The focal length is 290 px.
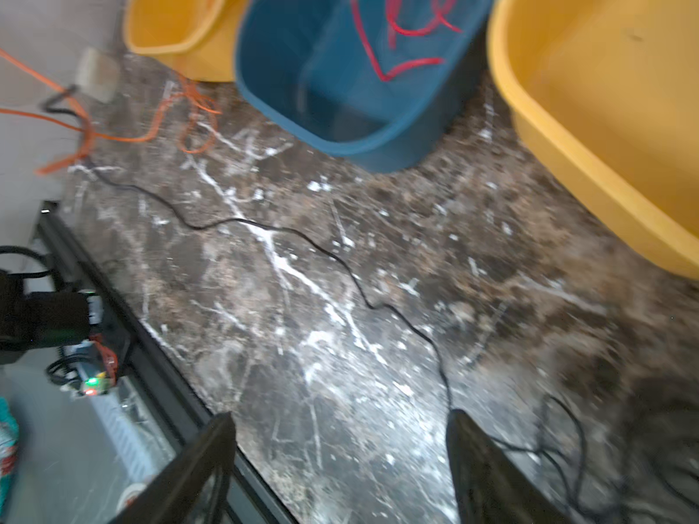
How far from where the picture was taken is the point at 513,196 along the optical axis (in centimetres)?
17.5

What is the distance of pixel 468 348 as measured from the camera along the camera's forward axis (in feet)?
0.585

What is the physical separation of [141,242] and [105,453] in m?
0.237

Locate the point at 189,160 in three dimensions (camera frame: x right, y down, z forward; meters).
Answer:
(-0.183, -0.108, 0.327)

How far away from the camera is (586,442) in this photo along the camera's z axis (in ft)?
0.493

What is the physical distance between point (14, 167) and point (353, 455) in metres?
0.685

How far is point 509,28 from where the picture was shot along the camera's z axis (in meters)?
0.127

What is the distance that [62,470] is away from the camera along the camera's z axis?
38.1 centimetres

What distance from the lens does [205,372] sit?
0.923ft

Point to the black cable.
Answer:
(298, 234)

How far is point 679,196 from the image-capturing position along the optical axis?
0.142 metres

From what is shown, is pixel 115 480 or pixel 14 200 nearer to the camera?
pixel 115 480

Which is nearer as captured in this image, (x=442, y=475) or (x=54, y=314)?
(x=442, y=475)

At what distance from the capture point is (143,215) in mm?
361

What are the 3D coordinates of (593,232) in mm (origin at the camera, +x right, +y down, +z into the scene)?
(127, -14, 157)

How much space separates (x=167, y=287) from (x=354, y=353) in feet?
0.781

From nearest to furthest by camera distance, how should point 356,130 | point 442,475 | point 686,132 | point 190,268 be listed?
point 686,132 → point 442,475 → point 356,130 → point 190,268

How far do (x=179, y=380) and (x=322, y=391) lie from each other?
172mm
